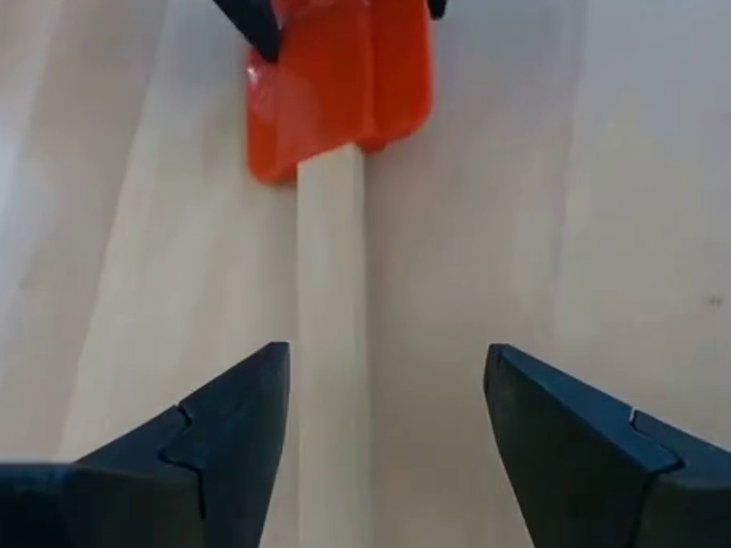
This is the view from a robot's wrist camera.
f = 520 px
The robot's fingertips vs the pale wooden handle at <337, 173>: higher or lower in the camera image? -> lower
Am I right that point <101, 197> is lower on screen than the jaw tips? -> no
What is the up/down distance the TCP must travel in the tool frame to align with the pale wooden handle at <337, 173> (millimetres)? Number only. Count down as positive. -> -32
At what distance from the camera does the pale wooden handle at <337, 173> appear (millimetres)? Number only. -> 149
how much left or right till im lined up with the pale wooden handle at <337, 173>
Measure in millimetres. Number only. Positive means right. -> -11
